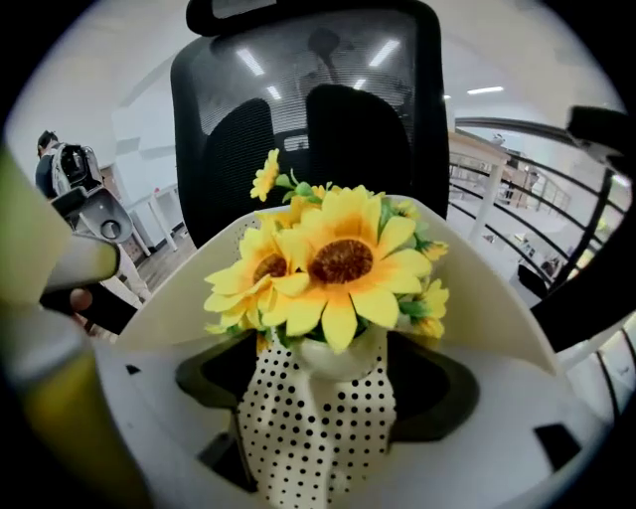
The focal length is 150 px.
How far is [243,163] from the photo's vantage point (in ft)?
0.641

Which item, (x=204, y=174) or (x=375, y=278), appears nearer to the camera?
(x=375, y=278)

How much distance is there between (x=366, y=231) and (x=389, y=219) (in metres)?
0.015

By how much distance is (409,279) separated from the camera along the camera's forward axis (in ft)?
0.205

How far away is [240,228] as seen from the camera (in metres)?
0.211

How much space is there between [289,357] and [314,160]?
26.3 centimetres

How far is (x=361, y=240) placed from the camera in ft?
0.303

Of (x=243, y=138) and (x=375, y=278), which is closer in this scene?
(x=375, y=278)

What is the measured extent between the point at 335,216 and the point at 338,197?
0.042 feet

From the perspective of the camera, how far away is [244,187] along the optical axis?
21.3 cm

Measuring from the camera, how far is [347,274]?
0.080 meters

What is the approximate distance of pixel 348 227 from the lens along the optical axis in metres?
0.096

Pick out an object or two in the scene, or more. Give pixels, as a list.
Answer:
- white pot [338, 361]
- sunflowers [338, 263]

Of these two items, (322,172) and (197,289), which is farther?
(322,172)

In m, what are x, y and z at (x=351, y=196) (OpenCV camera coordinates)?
(0.021, -0.038, 0.091)

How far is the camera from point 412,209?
5.04 inches

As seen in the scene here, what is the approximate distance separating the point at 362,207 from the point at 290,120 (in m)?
0.189

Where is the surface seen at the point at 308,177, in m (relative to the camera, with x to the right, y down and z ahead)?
(-0.014, -0.115, 0.203)
